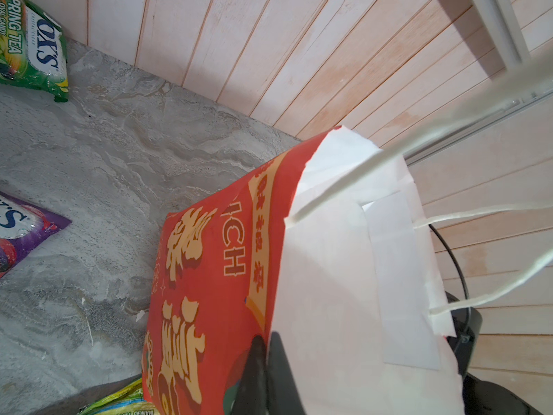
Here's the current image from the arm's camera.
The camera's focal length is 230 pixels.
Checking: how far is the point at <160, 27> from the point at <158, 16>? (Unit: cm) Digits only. 1.5
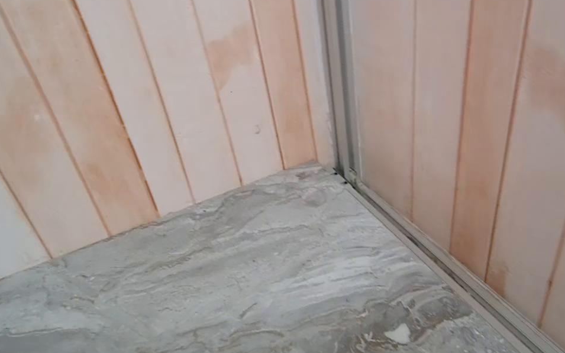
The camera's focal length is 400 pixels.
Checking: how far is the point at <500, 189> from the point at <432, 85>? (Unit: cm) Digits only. 12.2
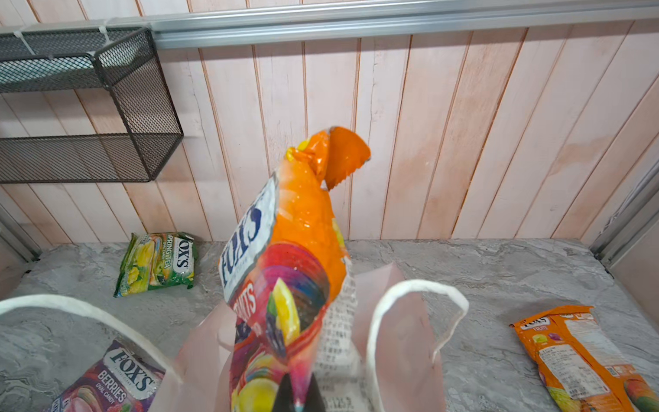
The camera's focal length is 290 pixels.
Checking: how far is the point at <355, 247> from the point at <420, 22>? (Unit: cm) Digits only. 36.4
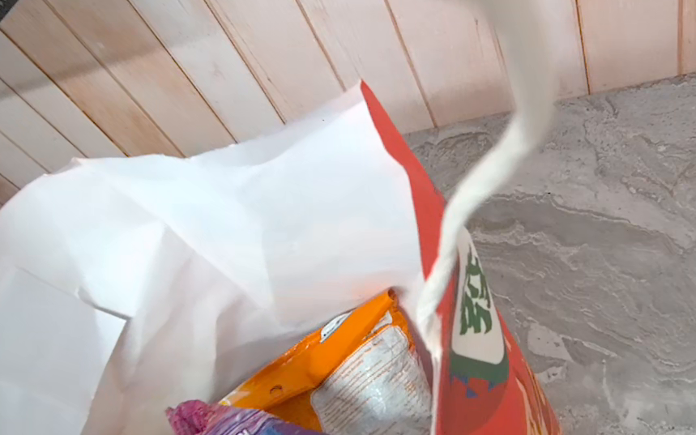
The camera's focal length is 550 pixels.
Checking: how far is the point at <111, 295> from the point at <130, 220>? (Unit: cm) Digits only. 3.4
